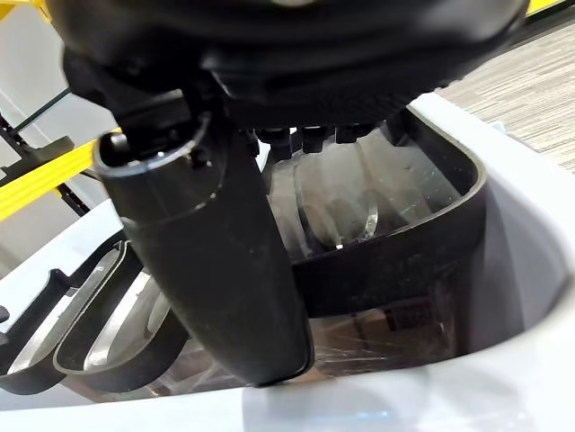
the point at (393, 409) or the point at (214, 400) nearer to camera
=> the point at (393, 409)
The point at (279, 312) — depth, in m?
=> 0.077m
Which one is more distant from the lens: the point at (234, 149) or the point at (331, 289)?
=> the point at (331, 289)
For this image, determine the depth of the point at (301, 314). [m]
=> 0.087m
How far does the camera sit from the point at (401, 260), in m?
=> 0.094m
In the actual world, the point at (234, 149) is how far from the point at (301, 314), in m?
=> 0.055m
The point at (331, 289) is how far from the point at (279, 312), in m?
=> 0.027m
